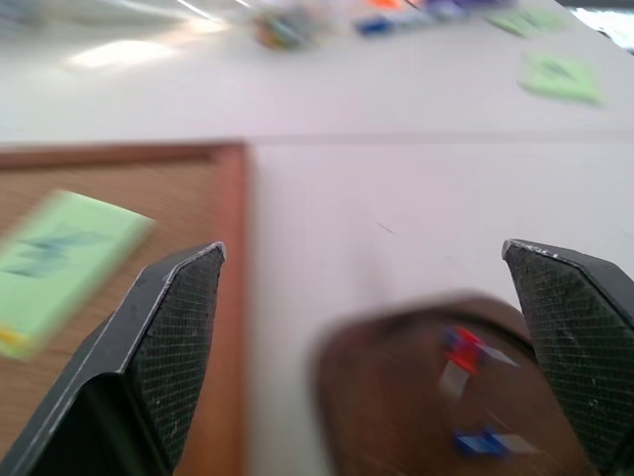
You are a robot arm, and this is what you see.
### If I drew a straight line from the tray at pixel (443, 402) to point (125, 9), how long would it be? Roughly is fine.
433 mm.

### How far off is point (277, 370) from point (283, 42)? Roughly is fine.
306 mm.

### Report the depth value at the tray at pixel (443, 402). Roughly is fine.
139 mm.

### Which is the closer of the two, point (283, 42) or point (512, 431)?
Point (512, 431).

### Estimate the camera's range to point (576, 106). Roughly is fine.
309 mm.

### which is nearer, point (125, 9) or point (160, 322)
Point (160, 322).

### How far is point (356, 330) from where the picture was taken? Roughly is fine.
157 mm.

